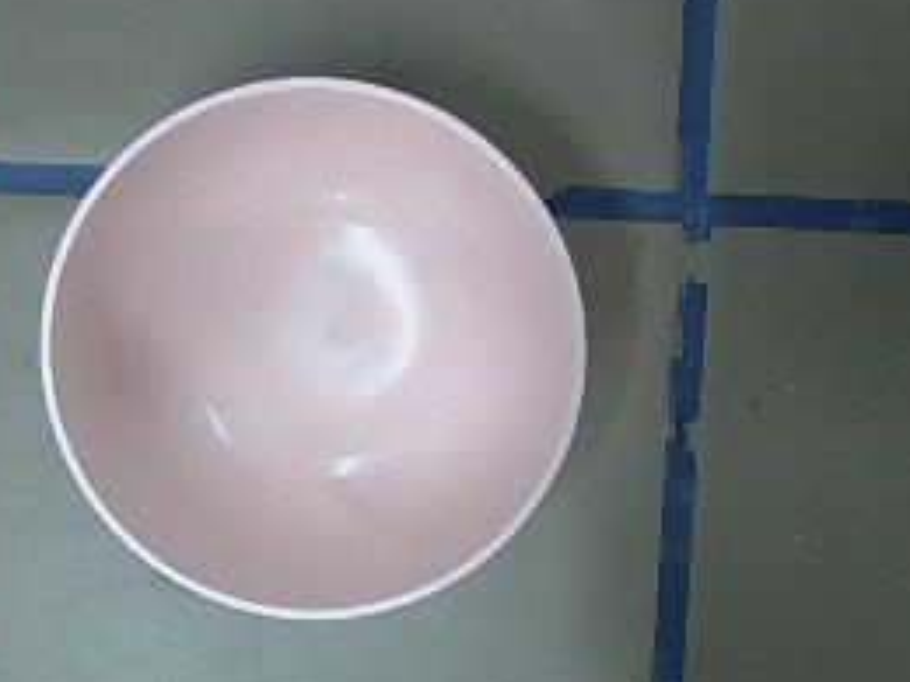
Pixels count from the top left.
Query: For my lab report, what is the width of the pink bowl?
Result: 15.0 centimeters.
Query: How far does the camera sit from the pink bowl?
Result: 50.5 centimeters.
